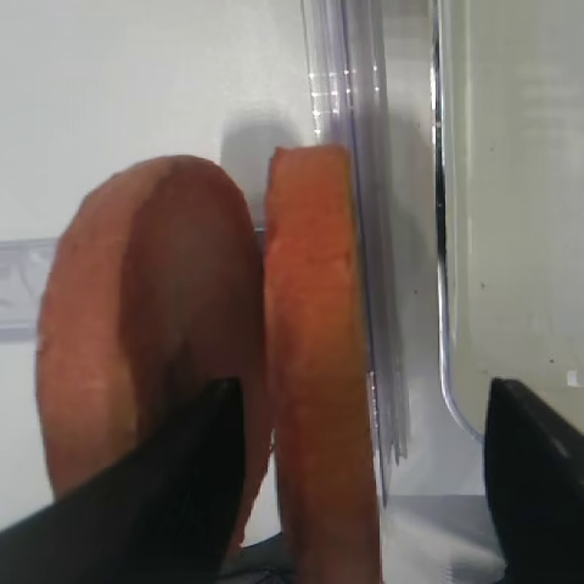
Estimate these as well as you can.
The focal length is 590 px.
Taken left-right from the claw, the bun is located 8 mm to the left.
From the viewpoint of this photo, the bun is 94 mm away.
From the hand camera's perspective, the bun is offset from the gripper centerline by 21 mm up.
